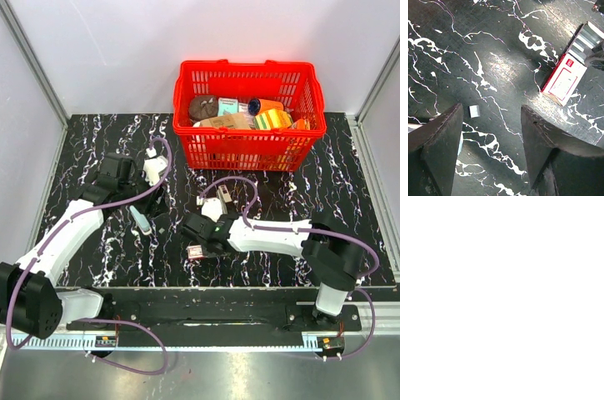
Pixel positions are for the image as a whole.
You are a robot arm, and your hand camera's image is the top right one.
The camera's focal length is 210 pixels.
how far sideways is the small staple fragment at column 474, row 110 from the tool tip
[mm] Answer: 25 mm left, roughly.
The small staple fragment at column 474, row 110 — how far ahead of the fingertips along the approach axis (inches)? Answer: Roughly 3.0 in.
